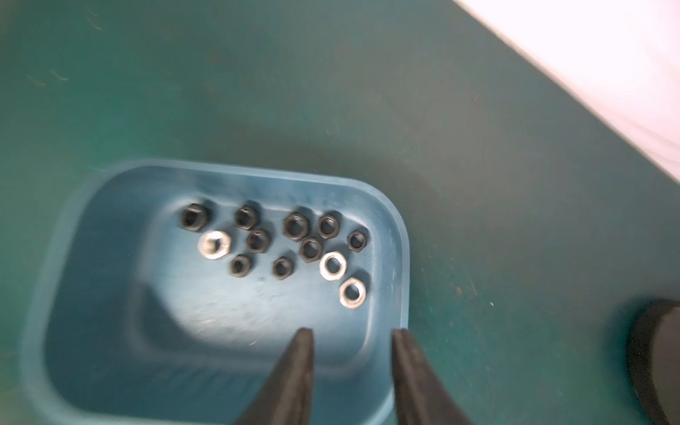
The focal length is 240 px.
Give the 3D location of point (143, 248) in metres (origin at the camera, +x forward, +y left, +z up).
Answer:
(0.226, 0.191, -0.036)

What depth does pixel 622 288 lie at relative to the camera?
245 mm

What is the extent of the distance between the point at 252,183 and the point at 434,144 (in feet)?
0.647

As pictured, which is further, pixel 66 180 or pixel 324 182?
pixel 66 180

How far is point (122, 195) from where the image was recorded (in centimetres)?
20.3

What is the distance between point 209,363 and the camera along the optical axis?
21.3 cm

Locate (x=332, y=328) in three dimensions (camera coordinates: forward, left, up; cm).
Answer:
(22.4, 1.2, -10.6)

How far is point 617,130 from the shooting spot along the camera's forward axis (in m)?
0.281

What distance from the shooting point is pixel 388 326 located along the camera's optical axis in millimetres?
203

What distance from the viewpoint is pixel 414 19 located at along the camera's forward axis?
0.994ft

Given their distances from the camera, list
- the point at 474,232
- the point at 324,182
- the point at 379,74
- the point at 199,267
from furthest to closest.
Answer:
the point at 379,74 > the point at 474,232 > the point at 199,267 > the point at 324,182

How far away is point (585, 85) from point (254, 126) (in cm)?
38.5

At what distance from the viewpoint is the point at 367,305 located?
23.0cm

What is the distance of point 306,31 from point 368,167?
7.07 inches

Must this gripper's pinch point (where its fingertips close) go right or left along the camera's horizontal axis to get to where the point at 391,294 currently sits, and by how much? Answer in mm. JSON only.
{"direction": "right", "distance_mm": 39}

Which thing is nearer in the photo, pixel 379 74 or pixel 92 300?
pixel 92 300

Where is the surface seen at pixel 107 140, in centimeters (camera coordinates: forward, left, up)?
(25.3, 25.4, 6.7)

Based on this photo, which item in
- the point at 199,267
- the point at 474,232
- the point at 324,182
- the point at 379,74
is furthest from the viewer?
the point at 379,74

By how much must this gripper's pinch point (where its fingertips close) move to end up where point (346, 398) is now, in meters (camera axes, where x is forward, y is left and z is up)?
(0.085, -0.001, -0.084)

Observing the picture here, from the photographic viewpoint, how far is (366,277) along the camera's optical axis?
23.5 centimetres

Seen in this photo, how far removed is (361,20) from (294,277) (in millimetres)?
300

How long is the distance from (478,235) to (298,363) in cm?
23.6

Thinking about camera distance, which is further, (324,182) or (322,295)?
(322,295)

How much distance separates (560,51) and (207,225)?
43.0 centimetres

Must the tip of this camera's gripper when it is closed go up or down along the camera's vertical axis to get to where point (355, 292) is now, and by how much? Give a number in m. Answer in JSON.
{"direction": "down", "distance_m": 0.025}

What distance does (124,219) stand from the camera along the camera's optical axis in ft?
0.688

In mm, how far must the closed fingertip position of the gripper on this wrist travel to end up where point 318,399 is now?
129
